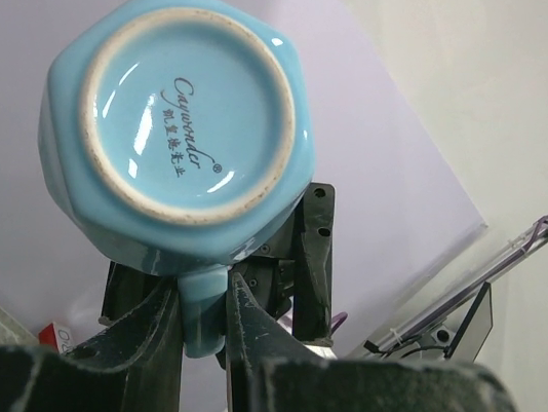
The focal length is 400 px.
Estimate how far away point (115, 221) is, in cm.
9.7
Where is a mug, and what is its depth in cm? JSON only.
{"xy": [175, 144], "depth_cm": 10.3}
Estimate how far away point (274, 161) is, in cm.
10.4
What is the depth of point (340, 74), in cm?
78.4
